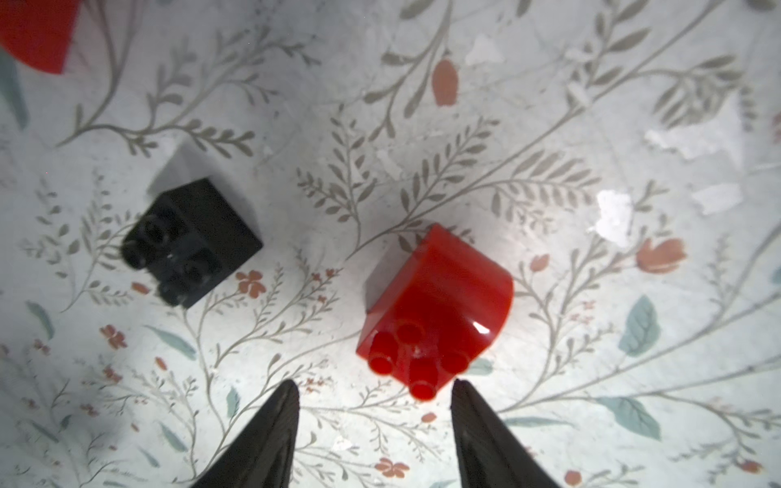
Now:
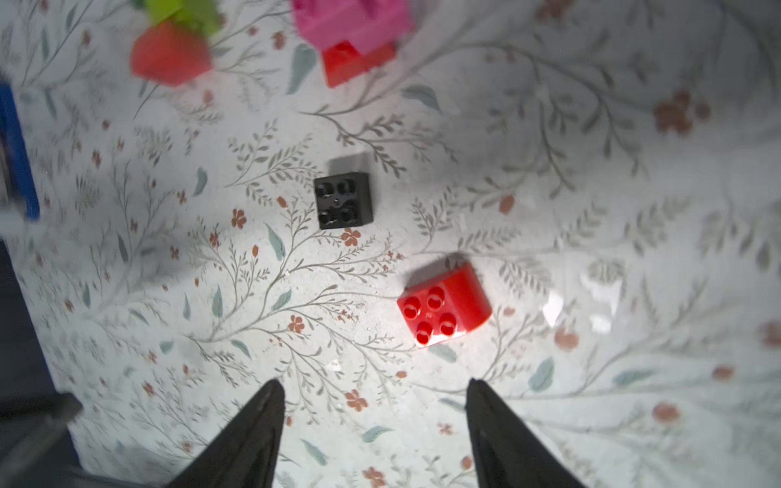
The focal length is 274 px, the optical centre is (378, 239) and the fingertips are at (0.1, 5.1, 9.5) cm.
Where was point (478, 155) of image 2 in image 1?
[346, 22]
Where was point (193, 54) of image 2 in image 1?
out of view
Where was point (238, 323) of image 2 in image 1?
[208, 447]
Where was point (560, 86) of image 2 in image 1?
out of view
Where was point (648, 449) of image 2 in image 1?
out of view
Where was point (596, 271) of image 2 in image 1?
[674, 104]
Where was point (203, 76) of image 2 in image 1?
out of view
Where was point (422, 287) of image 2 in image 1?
[385, 302]
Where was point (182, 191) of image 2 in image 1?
[35, 340]
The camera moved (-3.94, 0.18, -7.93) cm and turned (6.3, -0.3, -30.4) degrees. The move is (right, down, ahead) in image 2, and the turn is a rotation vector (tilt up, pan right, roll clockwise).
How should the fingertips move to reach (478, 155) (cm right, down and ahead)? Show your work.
In image 1: (346, 22)
Lens distortion: small
With the camera's turn undone = (346, 22) rotated by (-6.3, 0.3, 30.4) degrees = (448, 79)
Parallax in y = 79 − 155 = -76 px
Pixels from centre = 79 − 239 = -160 px
Depth = (focal length × move down − pixels from centre × move ahead) / parallax = (274 × 0.18 − (-160) × (-7.93)) / (-76) = (49.32 − 1268.8) / (-76) = -1219.48 / (-76) = 16.0 cm
Right of the camera ≈ 5.9 cm
Down from the camera ≈ -4.6 cm
From the fingertips = (right, down, depth) − fingertips = (5.9, -4.6, 16.0) − (0.1, 5.1, 9.5) = (5.8, -9.7, 6.5) cm
Would closing now pinch that exact spot? no
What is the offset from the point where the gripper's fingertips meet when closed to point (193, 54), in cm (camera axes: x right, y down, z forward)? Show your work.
In image 1: out of view, so can't triangulate
Depth ≈ 20.3 cm
Right of the camera ≈ -13.7 cm
Down from the camera ≈ -12.8 cm
From the fingertips = (right, down, depth) − fingertips = (-13.7, -12.8, 20.3) − (0.1, 5.1, 9.5) = (-13.8, -17.9, 10.8) cm
Would closing now pinch that exact spot? no
